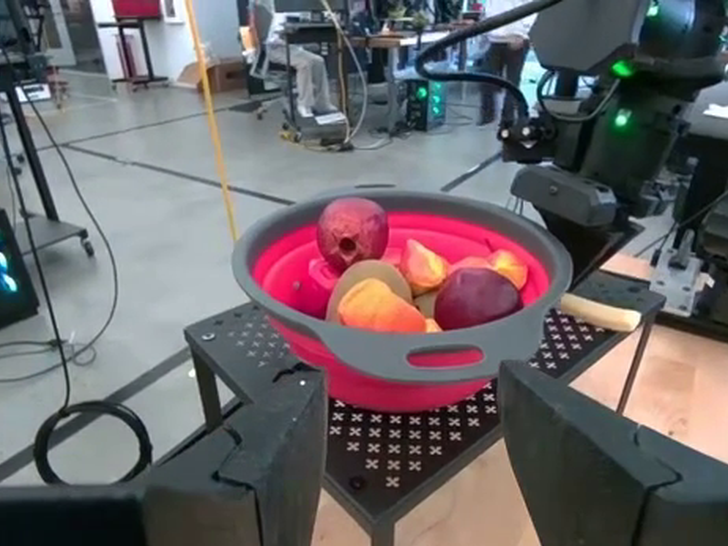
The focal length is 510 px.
How about the fruit located at column 353, row 229, does it exceed 3 centimetres across? Return a boolean.

true

How far into the scene is the fruit located at column 353, row 229, counting from the camera in centimeters? Just the number.

30.3

